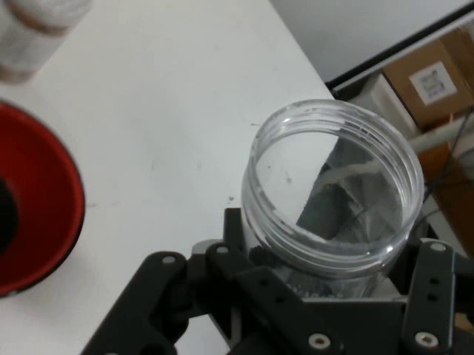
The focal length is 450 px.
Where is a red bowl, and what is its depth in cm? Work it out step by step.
Position in the image: (37, 208)
Endpoints: (42, 124), (42, 279)
Apparent span = 279 − 124 = 155 px
Real span ≈ 12.5 cm
Depth = focal length × real span / apparent span = 450 × 12.5 / 155 = 36.3 cm
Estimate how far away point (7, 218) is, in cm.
36.7
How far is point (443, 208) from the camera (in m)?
1.308
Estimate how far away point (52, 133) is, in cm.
36.9
